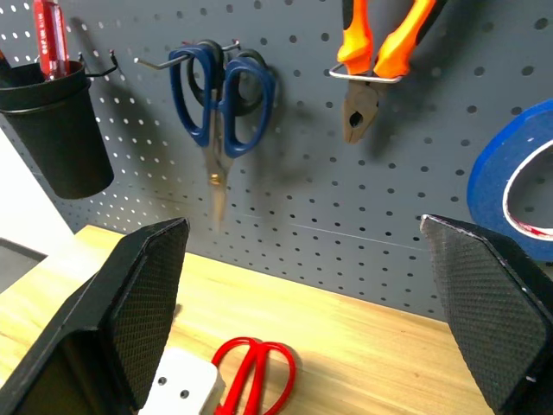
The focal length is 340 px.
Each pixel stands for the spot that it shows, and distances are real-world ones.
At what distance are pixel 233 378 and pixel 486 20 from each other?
35.1 cm

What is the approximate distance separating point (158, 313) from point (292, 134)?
0.245 m

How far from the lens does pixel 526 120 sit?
0.205 meters

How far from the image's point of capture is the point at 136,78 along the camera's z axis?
33.7cm

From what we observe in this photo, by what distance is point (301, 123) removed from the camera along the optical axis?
0.290 metres

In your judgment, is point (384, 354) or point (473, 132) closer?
point (473, 132)

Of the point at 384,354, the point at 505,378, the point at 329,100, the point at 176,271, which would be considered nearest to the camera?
the point at 505,378

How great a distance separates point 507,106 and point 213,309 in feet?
1.138

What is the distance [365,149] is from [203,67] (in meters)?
0.141

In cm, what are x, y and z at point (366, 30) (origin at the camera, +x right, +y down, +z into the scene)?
(5.6, -10.2, 19.5)

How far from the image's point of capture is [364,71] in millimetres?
212

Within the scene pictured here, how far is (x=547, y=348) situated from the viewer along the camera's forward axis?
0.058m

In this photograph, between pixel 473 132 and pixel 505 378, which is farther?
pixel 473 132

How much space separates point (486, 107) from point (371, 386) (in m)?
0.258

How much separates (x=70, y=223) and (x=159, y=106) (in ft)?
1.396

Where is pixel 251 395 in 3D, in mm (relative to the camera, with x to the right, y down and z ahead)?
(-18, 177, 318)

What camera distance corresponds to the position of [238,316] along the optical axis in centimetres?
39.7

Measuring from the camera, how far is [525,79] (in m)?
0.204

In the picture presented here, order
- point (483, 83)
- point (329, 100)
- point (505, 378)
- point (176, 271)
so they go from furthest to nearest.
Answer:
1. point (329, 100)
2. point (483, 83)
3. point (176, 271)
4. point (505, 378)

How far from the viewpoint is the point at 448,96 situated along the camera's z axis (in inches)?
8.96

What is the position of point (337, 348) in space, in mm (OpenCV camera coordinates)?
(70, 148, 354)

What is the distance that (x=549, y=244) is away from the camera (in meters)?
0.244

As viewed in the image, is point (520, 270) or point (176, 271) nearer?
point (520, 270)
